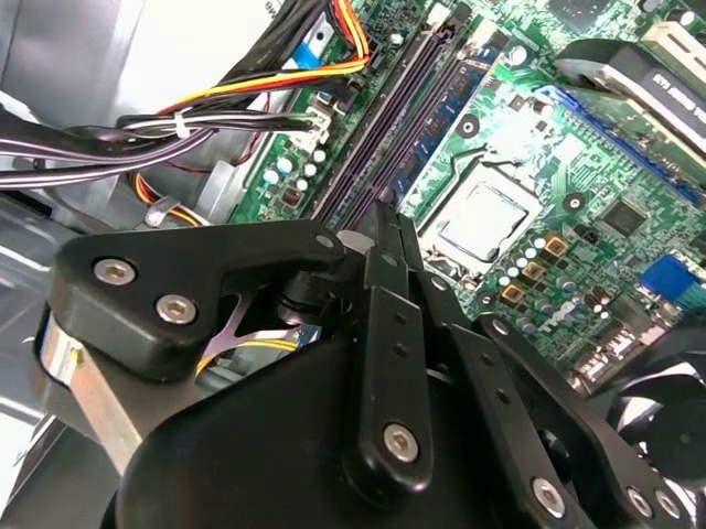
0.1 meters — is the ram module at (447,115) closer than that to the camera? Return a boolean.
False
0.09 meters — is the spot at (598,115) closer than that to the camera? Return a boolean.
False
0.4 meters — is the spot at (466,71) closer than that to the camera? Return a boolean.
True
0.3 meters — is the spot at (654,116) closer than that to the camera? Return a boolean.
True
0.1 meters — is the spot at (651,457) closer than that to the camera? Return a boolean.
False
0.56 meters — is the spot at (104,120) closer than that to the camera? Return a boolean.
True
